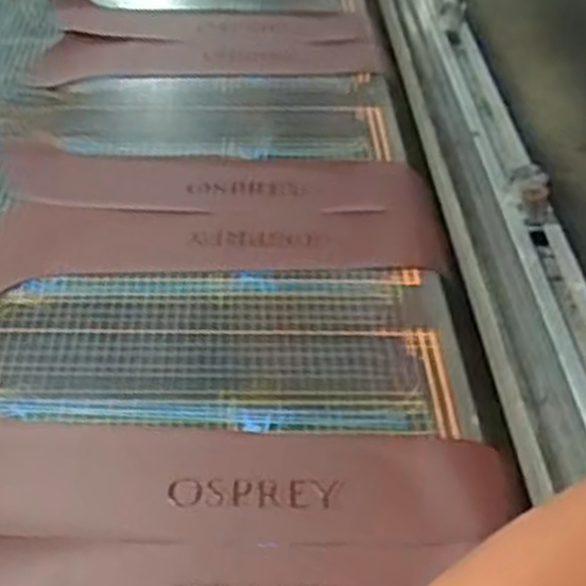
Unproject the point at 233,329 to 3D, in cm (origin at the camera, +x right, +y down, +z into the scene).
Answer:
(-5.4, 3.3, 75.5)

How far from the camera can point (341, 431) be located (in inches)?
26.46

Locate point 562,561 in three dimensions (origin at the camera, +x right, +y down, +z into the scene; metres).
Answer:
(0.101, 0.101, 0.329)

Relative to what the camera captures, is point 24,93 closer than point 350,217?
No

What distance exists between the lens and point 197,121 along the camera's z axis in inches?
39.63

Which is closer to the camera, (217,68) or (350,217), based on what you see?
(350,217)

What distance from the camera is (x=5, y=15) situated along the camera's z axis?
120.7cm

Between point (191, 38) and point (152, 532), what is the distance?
0.80m

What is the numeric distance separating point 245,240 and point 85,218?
17.0 cm

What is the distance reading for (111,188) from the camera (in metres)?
0.89

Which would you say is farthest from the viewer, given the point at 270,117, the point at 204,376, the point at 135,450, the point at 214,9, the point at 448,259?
the point at 214,9

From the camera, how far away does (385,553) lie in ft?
1.96

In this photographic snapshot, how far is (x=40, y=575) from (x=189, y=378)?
0.680 ft

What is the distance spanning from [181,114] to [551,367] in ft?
1.74

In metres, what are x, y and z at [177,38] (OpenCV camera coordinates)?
(-0.162, -0.355, 1.186)

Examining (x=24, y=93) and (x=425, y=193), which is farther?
(x=24, y=93)

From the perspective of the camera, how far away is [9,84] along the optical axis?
41.94 inches

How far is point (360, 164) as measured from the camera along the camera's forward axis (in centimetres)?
96.5

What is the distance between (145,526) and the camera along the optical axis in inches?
23.49

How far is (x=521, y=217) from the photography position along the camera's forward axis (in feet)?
2.88

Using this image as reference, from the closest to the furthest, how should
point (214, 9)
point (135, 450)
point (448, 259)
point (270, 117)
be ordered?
point (135, 450) < point (448, 259) < point (270, 117) < point (214, 9)

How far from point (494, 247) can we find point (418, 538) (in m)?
0.36

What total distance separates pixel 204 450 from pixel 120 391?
0.315 feet
